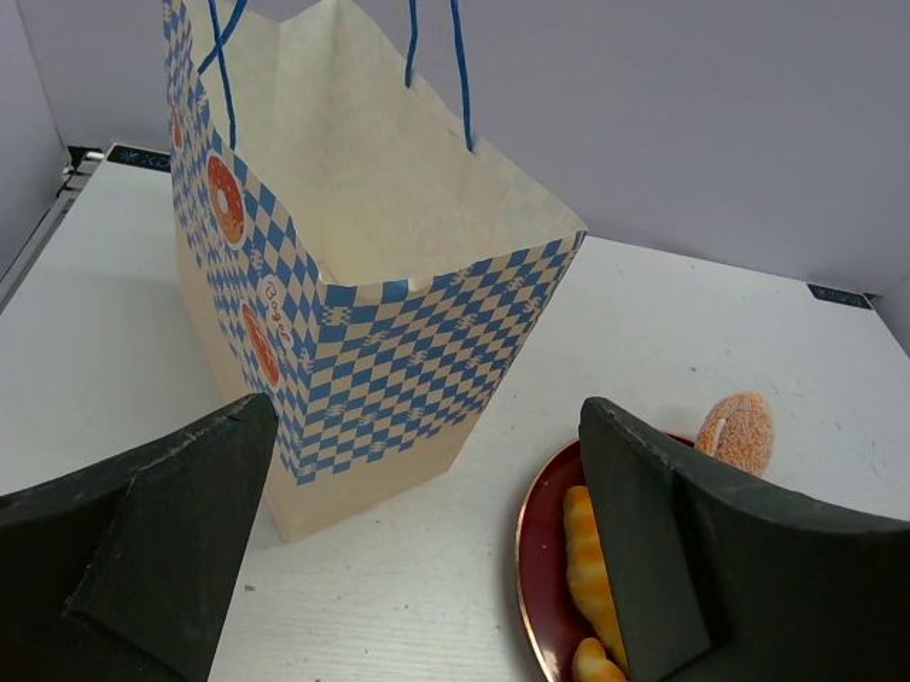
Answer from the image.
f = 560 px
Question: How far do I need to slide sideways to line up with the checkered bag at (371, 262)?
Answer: 6.1 cm left to line up with the checkered bag at (371, 262).

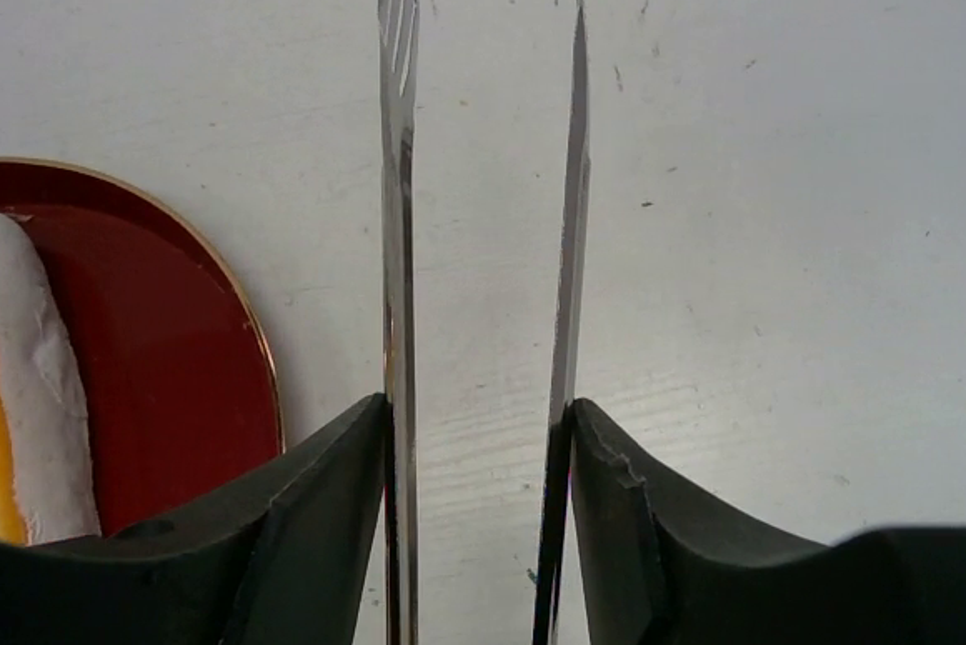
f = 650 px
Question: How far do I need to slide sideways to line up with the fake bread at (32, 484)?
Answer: 16.5 cm left to line up with the fake bread at (32, 484).

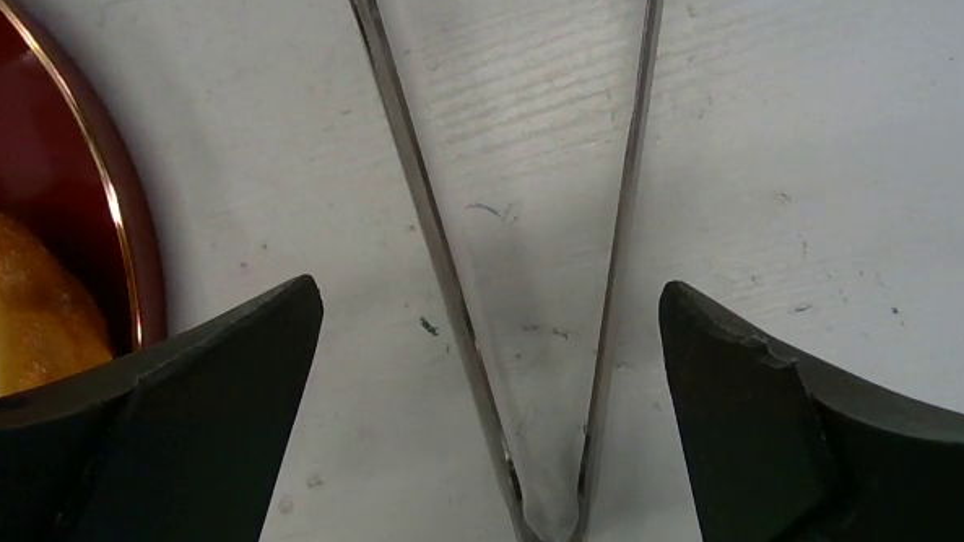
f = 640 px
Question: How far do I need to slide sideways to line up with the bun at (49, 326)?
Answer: 12.6 cm left to line up with the bun at (49, 326).

